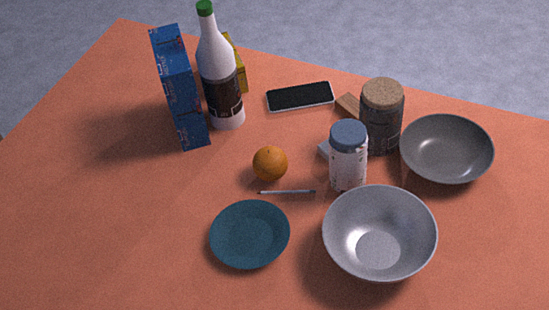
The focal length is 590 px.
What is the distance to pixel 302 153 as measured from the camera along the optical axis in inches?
47.83

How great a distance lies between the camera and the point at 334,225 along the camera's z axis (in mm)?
1052

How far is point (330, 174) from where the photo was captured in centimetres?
112.0

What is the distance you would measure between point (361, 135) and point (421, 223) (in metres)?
0.189

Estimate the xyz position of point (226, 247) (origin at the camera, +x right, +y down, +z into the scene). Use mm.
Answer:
(-89, 171, 1076)

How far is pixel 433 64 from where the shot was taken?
8.347 ft

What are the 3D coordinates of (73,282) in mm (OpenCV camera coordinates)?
(-365, 232, 1067)

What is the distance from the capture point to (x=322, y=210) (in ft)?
3.675

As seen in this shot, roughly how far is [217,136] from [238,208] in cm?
21.0

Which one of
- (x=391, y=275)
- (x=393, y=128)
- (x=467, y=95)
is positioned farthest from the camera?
(x=467, y=95)

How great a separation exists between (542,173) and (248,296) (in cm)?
61.1

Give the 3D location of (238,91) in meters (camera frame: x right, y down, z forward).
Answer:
(-0.075, -0.132, 1.218)

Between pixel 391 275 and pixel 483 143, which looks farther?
pixel 483 143

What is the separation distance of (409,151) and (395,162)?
3.7cm

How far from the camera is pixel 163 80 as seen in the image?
3.574ft

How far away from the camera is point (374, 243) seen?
1.059 m

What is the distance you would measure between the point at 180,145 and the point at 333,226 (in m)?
0.399

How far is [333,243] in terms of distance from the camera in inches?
40.68

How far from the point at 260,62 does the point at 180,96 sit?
0.332 m

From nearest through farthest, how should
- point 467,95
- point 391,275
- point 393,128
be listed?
1. point 391,275
2. point 393,128
3. point 467,95

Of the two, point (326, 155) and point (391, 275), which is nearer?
point (391, 275)

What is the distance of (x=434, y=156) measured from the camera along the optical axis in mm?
1176
